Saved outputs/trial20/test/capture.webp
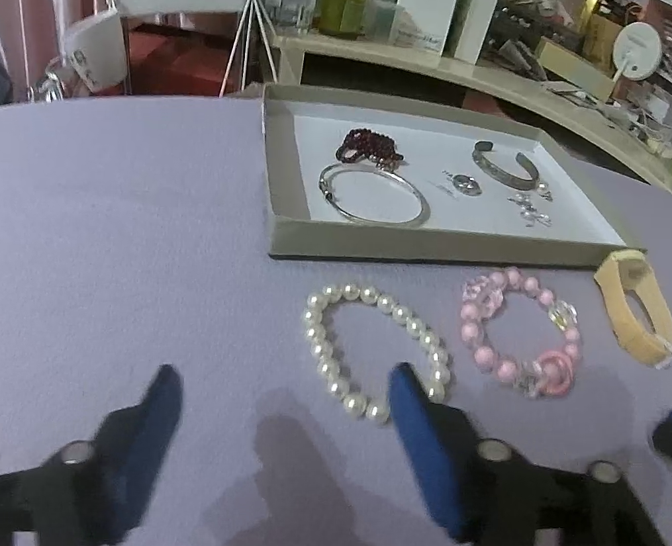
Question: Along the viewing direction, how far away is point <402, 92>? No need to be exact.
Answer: Approximately 718 mm.

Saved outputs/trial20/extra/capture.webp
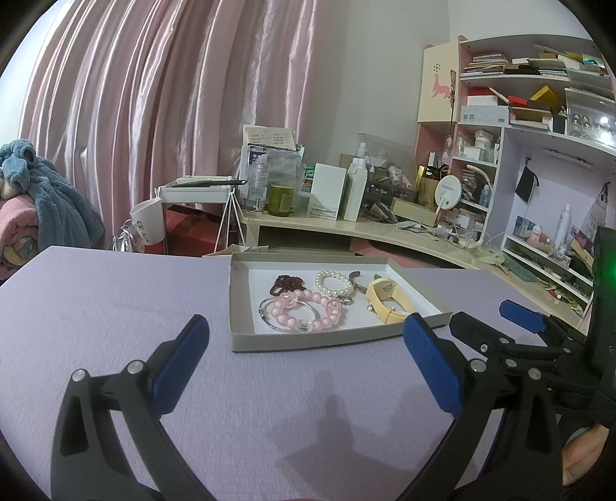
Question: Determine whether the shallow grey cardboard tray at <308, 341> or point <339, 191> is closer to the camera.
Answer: The shallow grey cardboard tray at <308, 341>.

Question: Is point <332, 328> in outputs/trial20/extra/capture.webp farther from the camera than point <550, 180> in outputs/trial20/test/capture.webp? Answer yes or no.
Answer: No.

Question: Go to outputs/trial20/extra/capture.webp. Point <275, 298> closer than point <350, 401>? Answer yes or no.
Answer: No.

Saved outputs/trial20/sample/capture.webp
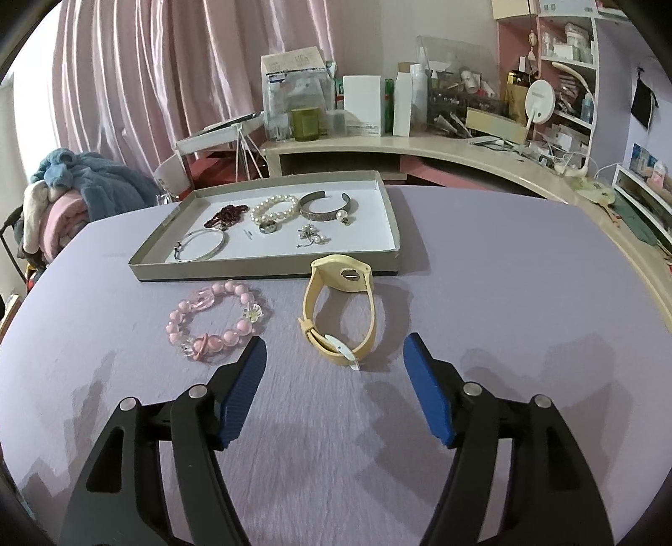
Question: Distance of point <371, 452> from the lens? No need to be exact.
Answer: Approximately 121 mm.

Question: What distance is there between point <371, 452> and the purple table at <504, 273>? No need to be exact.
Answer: Approximately 201 mm.

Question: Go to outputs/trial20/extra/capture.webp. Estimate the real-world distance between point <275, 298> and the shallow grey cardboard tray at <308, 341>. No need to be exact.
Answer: Approximately 99 mm.

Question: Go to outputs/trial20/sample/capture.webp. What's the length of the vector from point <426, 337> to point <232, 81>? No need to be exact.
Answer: Approximately 1043 mm.

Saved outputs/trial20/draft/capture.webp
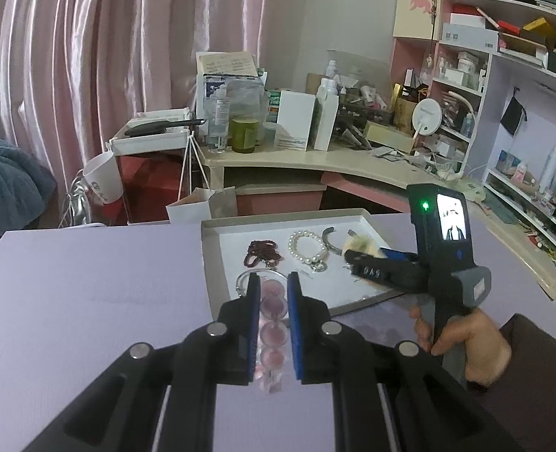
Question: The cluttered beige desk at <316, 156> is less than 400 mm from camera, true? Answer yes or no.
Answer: No.

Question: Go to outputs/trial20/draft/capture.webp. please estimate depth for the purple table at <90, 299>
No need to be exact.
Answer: Approximately 249 mm.

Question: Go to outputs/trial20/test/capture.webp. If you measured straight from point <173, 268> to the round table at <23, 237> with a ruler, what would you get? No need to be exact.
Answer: Approximately 101 mm.

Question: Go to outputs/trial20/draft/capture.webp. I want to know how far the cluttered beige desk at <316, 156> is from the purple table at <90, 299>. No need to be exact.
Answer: Approximately 718 mm.

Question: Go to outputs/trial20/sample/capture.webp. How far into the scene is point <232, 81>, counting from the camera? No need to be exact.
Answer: Approximately 717 mm.

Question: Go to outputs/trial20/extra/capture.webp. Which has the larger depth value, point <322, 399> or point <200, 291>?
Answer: Point <200, 291>.

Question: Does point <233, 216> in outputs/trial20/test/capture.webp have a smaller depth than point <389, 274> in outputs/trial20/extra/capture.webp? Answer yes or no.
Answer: Yes.

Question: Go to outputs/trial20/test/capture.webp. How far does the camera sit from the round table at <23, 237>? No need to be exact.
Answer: Approximately 185 mm.

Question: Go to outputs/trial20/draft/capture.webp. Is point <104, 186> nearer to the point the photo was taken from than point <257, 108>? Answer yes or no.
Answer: Yes.

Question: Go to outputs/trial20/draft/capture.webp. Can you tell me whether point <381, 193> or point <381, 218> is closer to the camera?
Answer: Point <381, 218>.

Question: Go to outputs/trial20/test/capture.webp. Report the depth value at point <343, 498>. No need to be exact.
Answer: Approximately 133 mm.

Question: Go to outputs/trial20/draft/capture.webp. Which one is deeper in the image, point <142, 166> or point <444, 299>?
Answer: Point <142, 166>.

